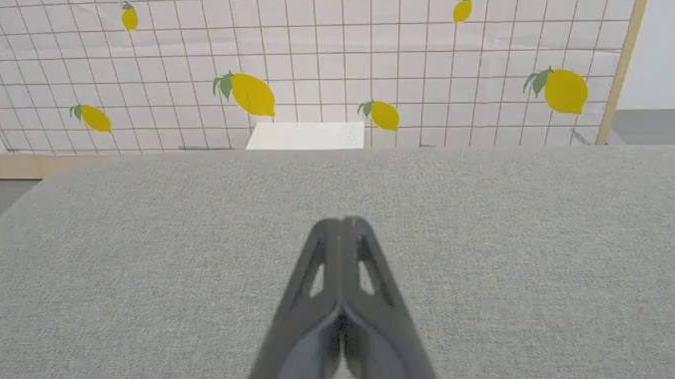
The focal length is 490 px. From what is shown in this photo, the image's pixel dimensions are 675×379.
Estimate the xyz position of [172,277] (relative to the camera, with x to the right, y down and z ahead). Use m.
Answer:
(-0.109, 0.058, 0.317)

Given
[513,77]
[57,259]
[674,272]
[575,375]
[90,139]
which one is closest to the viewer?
[575,375]

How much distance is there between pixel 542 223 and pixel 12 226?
421 mm

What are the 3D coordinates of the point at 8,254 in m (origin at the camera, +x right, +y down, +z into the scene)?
(-0.253, 0.050, 0.361)

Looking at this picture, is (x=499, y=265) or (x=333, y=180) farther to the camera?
(x=333, y=180)

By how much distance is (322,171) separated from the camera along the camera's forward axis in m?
0.42

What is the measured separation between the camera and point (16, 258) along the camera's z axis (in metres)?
0.36

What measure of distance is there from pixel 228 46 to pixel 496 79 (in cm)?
49.7

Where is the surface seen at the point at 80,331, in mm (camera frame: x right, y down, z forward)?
(-155, 85, 284)

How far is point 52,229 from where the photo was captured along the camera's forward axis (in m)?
0.38

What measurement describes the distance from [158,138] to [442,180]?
0.78m

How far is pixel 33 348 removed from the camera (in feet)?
0.91

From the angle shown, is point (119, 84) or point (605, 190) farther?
point (119, 84)

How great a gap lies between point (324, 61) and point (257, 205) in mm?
582

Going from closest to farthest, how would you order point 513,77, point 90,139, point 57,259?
point 57,259, point 513,77, point 90,139

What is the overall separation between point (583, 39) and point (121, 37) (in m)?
0.83

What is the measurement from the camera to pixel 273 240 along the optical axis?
1.116 feet

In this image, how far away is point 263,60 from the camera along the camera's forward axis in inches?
35.70

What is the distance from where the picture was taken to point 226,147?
3.345 ft

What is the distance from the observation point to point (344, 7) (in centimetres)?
84.6

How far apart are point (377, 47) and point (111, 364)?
743 mm

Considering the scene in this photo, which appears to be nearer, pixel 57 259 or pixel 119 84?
pixel 57 259

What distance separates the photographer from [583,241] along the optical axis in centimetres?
32.4
